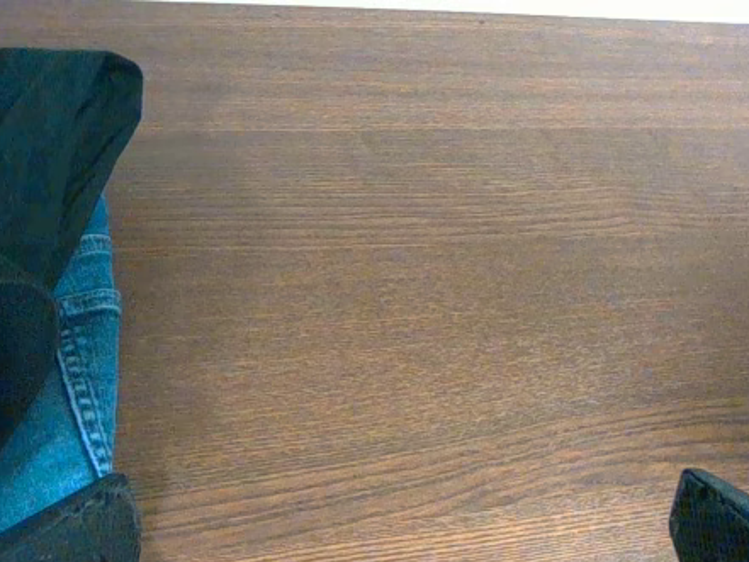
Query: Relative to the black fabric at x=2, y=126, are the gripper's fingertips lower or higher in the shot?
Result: lower
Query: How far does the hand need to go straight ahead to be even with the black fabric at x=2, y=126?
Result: 20.8 centimeters
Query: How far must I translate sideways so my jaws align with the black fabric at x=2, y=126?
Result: left: 20.0 centimeters
